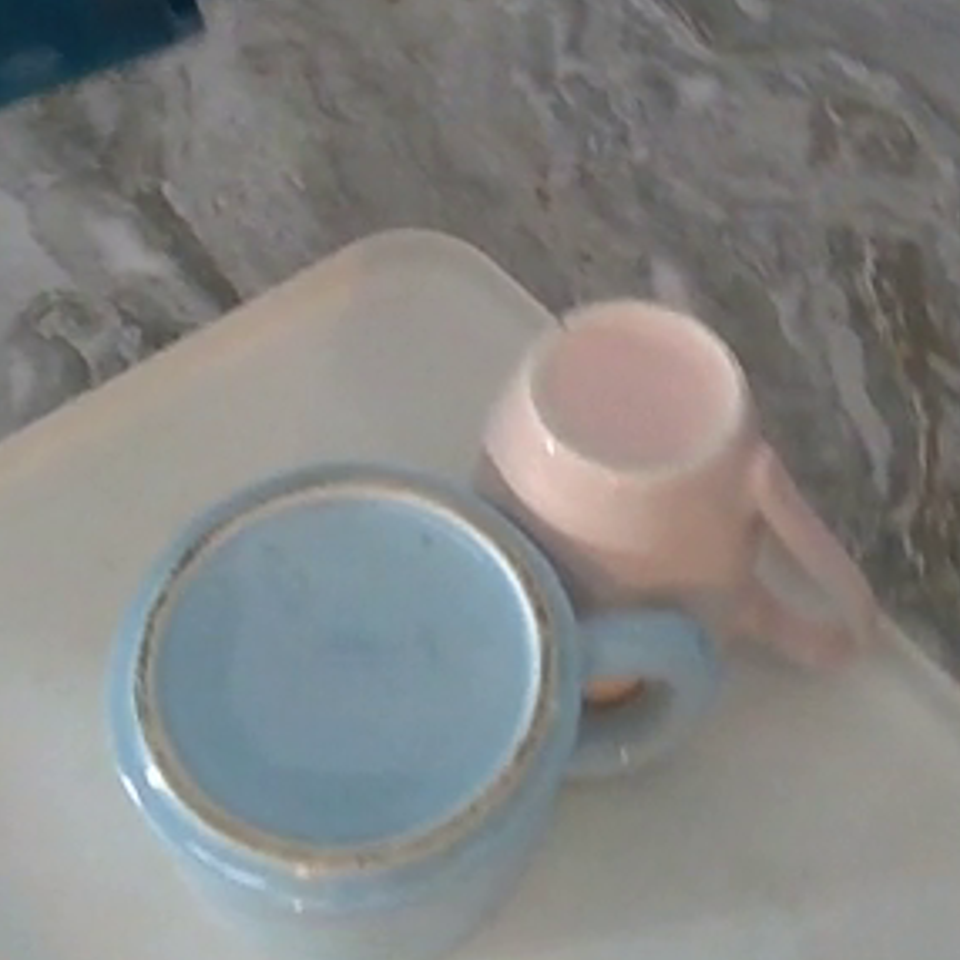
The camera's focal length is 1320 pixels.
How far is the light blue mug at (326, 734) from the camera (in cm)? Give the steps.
Physical span ≈ 10.0 cm
Endpoints: (191, 870), (526, 535)
Span in pixels = √((526 - 191)² + (870 - 535)²) = 474 px
Distance = focal length × physical span / span in pixels = 1320 × 10.0 / 474 = 27.8 cm
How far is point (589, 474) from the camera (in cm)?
29.6
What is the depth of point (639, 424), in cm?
30.1
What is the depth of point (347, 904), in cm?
25.2
